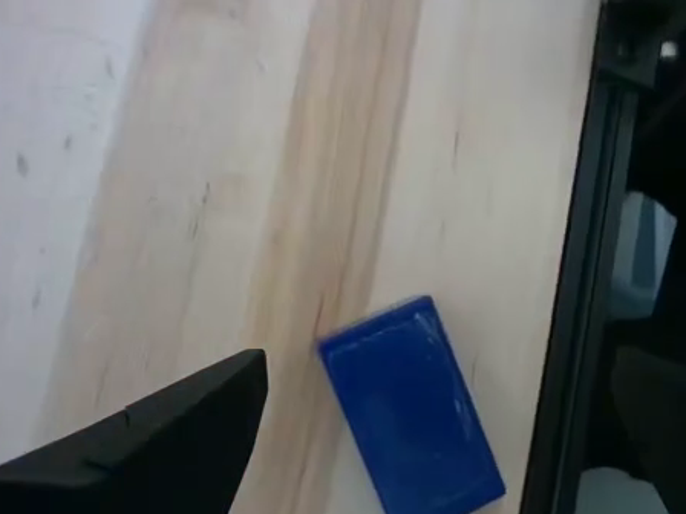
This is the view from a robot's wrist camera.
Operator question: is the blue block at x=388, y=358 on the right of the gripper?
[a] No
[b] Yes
a
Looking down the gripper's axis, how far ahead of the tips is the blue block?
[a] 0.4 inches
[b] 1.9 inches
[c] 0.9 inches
c
